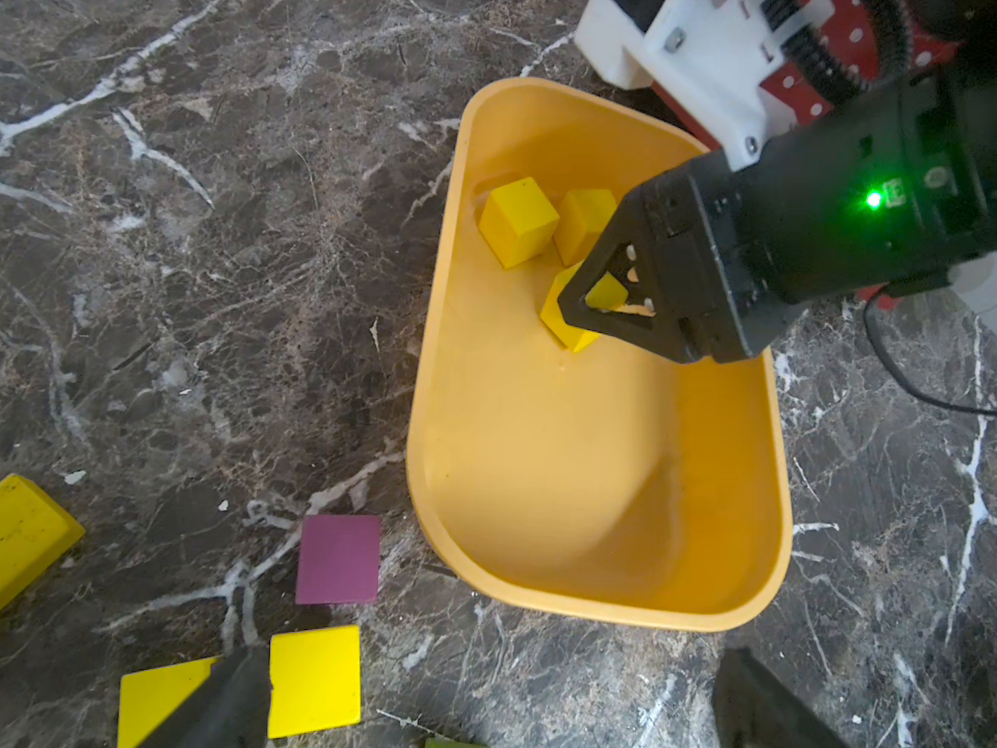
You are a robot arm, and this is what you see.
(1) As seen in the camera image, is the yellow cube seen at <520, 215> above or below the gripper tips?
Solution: above
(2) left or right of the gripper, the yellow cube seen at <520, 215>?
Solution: right
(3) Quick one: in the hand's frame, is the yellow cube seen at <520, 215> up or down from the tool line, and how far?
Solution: up: 4.1 cm
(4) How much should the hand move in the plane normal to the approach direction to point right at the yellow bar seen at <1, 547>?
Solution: left: 17.1 cm, down: 3.9 cm
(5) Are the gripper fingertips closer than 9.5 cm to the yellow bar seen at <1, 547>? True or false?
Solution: false
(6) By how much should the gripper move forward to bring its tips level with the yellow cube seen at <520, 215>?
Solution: 22.2 cm
